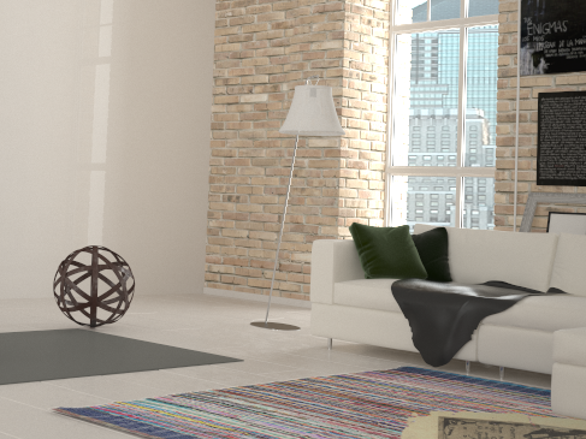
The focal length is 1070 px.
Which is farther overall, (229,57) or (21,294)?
(229,57)

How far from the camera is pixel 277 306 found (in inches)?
377

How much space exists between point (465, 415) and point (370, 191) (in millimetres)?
6037

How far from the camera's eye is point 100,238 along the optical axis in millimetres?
9387

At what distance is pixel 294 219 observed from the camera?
31.9 ft

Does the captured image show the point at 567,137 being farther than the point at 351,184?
No

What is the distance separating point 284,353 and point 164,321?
4.91 ft

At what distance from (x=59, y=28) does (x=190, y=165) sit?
78.0 inches

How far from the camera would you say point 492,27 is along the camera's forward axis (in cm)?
930

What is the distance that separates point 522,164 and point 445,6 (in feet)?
6.32

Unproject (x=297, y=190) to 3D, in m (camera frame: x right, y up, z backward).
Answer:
(0.03, 0.26, -9.71)

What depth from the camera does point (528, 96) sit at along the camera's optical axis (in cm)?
833

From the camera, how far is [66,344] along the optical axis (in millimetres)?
6166

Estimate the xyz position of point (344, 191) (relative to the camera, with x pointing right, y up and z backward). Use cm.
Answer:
(43, 24, -948)

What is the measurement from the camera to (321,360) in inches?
251

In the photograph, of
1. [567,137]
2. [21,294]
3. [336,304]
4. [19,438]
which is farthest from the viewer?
[21,294]

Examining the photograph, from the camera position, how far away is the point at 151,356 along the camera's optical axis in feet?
19.5

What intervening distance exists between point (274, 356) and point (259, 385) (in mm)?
1065

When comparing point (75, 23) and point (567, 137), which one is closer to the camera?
point (567, 137)

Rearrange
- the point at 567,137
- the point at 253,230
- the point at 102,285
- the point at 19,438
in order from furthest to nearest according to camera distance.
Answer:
the point at 253,230 → the point at 102,285 → the point at 567,137 → the point at 19,438

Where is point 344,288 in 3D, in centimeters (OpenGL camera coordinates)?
(30, -41, -673)

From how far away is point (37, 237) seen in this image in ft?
29.1

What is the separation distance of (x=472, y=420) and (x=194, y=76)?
22.6 ft
